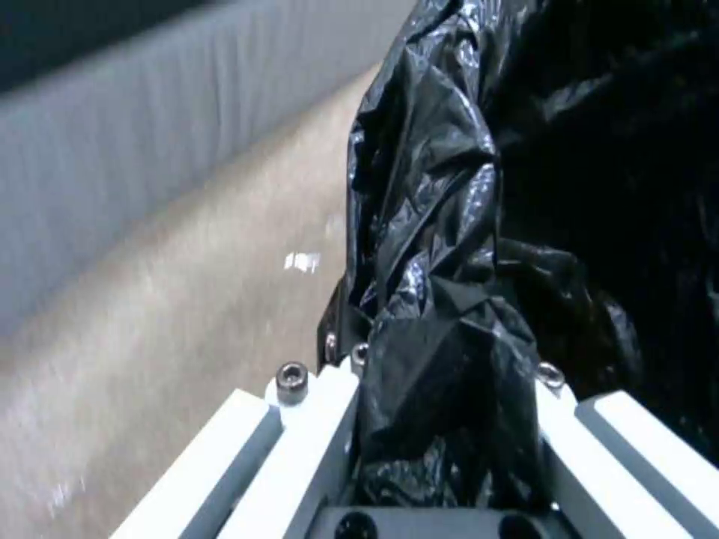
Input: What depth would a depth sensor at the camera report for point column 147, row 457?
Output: 0.364 m
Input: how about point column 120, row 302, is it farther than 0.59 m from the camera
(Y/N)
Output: N
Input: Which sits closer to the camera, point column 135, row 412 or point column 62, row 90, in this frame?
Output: point column 62, row 90
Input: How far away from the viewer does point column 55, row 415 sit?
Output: 0.362 m
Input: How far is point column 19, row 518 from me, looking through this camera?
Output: 0.320 m
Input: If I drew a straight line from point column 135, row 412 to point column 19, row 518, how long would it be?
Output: 0.102 m
